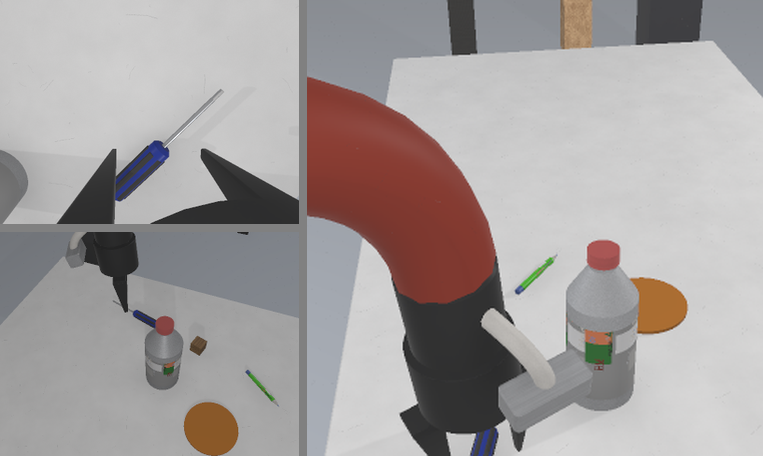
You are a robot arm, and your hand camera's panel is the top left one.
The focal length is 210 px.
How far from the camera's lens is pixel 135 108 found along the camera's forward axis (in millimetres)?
194

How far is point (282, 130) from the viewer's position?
0.205 metres

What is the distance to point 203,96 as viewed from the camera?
0.632 feet

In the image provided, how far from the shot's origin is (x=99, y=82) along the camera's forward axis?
185mm

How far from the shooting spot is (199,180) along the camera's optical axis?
0.220m

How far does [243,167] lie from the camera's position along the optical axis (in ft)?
0.710

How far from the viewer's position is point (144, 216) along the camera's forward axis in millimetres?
234

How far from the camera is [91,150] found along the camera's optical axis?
0.208m

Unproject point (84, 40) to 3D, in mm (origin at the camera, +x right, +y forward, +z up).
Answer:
(-56, 172, 61)

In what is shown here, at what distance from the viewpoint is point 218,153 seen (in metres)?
0.211
